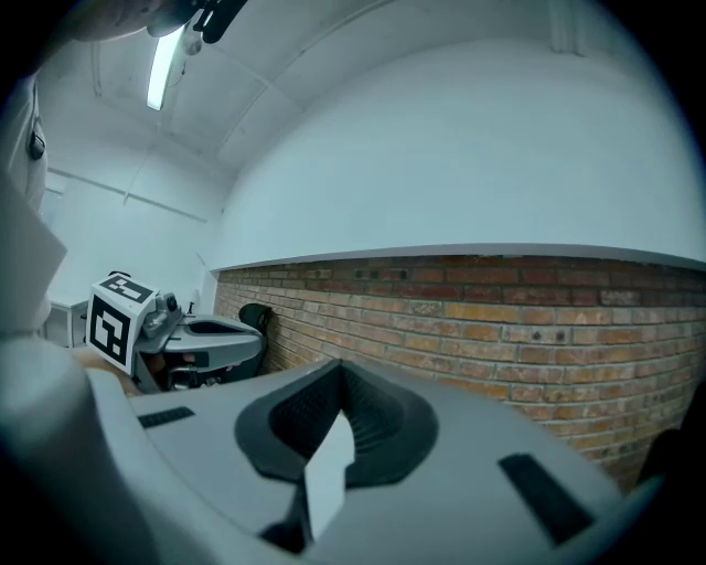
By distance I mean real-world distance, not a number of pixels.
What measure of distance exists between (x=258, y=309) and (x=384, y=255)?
0.763m

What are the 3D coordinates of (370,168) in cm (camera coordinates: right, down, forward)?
(7.7, -44.0, 57.1)

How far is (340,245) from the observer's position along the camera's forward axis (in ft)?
1.923

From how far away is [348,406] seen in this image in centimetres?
9.4

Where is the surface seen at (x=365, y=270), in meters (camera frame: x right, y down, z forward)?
(0.063, -0.045, 0.674)

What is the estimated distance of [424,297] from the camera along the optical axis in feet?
1.732

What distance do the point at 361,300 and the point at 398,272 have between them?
0.613 feet

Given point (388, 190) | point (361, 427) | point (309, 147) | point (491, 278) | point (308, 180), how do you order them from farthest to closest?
1. point (309, 147)
2. point (308, 180)
3. point (388, 190)
4. point (491, 278)
5. point (361, 427)

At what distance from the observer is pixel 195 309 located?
170.2cm

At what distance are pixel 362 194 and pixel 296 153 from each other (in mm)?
814

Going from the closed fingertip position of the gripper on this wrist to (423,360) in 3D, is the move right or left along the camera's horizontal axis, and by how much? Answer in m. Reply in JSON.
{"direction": "right", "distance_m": 0.245}

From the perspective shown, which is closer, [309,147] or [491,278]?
[491,278]

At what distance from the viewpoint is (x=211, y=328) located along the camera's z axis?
176mm

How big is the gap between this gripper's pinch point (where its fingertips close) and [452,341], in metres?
0.491

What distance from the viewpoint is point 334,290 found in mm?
747

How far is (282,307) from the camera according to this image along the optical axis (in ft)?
3.114

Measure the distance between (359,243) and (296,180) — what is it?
2.181 ft

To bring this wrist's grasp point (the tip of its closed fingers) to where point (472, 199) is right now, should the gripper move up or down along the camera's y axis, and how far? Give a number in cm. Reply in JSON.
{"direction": "up", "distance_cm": 27.3}

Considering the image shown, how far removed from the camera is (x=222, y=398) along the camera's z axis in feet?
0.167

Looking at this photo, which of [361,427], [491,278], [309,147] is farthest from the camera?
[309,147]

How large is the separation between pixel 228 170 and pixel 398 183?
2.873m

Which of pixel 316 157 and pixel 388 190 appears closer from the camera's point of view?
pixel 388 190

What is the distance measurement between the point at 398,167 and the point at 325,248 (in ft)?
1.300

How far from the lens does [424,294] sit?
530mm

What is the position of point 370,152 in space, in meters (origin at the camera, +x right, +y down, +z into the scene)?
(0.082, -0.533, 0.587)

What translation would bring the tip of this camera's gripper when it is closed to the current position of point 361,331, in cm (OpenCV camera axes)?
(5.0, 14.2, 53.0)

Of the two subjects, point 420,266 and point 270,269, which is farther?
point 270,269
